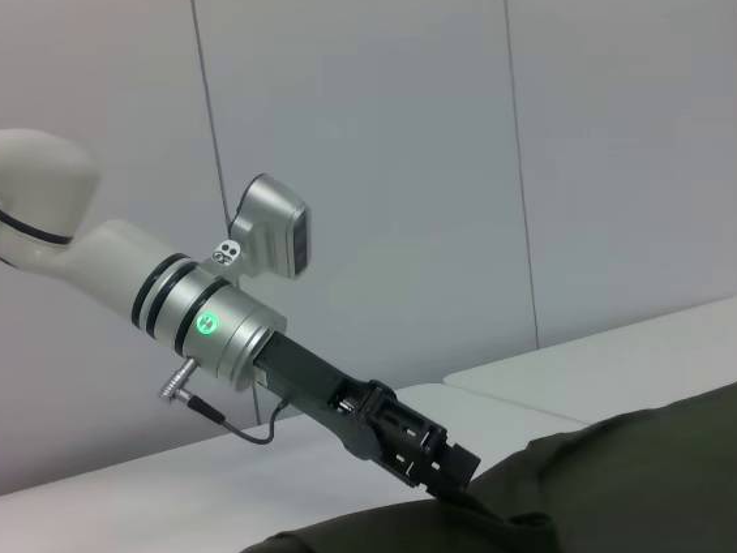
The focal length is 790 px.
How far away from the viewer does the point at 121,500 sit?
Roughly 689 millimetres.
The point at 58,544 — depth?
Roughly 609 millimetres.
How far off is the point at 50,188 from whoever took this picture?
Roughly 574 millimetres.
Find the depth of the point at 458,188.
Roughly 1019 millimetres.
